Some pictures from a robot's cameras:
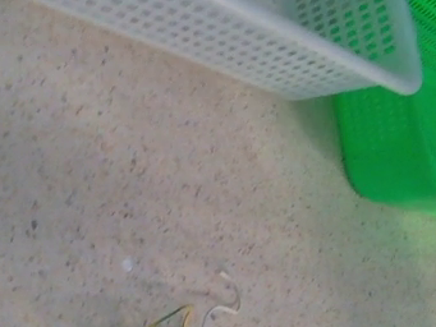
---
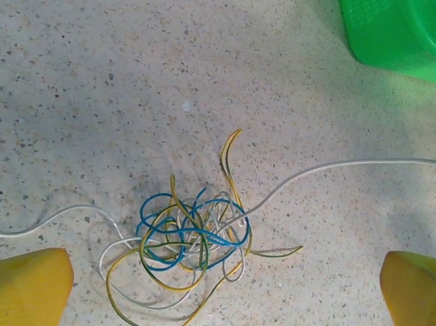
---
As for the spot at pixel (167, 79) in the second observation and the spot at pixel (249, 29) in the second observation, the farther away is the spot at pixel (249, 29) in the second observation.
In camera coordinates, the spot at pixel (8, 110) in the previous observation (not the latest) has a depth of 285mm.
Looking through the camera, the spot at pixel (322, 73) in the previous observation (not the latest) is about 389mm away.
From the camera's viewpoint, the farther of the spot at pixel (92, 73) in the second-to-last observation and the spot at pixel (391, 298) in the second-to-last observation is the spot at pixel (391, 298) in the second-to-last observation.
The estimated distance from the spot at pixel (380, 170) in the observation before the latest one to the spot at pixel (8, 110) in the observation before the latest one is 319mm.
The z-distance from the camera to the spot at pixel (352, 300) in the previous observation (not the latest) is 437mm.
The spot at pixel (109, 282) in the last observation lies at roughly 205mm from the camera.
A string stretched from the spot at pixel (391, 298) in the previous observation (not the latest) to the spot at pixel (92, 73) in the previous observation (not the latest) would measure 343mm.
